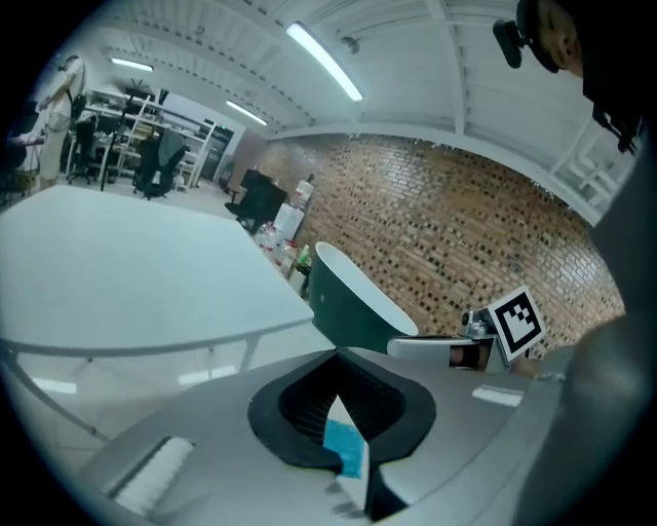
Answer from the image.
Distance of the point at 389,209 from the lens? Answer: 1.65 m.
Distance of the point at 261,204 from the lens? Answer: 2.39 m.
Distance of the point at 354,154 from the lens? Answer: 1.99 m.
